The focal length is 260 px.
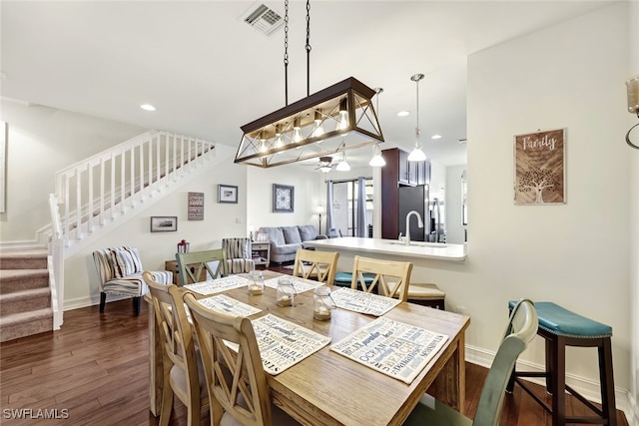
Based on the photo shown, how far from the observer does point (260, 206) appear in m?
7.38

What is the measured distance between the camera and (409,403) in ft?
2.70

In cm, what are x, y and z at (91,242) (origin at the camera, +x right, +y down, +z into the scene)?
(-324, 43, 377)

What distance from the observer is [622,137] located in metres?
1.77

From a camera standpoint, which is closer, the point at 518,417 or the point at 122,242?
the point at 518,417

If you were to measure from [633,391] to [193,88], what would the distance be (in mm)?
4443

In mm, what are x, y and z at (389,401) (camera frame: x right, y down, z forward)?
(210, 563, 790)

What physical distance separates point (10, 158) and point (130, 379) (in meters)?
3.80

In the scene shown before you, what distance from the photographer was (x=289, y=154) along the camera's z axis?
562 centimetres

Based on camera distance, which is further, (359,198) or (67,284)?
(359,198)

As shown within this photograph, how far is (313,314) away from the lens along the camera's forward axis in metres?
1.47

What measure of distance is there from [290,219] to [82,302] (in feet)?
17.1

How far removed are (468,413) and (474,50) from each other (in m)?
2.77

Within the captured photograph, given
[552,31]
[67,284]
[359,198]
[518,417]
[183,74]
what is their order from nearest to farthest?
[518,417] < [552,31] < [183,74] < [67,284] < [359,198]

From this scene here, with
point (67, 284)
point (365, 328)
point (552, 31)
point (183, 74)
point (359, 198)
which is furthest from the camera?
point (359, 198)

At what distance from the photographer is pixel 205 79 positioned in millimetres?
2797

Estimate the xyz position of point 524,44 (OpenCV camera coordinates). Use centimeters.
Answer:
(162, -133, 210)

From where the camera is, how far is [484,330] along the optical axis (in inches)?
89.8

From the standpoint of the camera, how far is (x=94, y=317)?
329 cm

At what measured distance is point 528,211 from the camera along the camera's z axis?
210cm

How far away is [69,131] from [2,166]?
0.91m

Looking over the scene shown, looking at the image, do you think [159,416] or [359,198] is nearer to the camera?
[159,416]

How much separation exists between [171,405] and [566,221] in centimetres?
290
